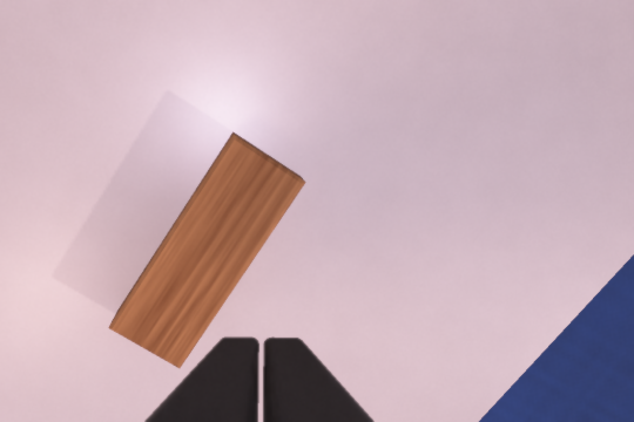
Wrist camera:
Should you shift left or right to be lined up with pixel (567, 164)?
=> right
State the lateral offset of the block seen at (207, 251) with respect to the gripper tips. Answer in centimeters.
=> left: 1.4 cm
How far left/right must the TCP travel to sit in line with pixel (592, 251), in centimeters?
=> right: 9.8 cm
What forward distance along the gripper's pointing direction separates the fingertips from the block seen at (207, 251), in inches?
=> about 1.7 in
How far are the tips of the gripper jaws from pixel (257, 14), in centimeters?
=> about 9.1 cm
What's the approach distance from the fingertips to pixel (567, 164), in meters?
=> about 0.069 m
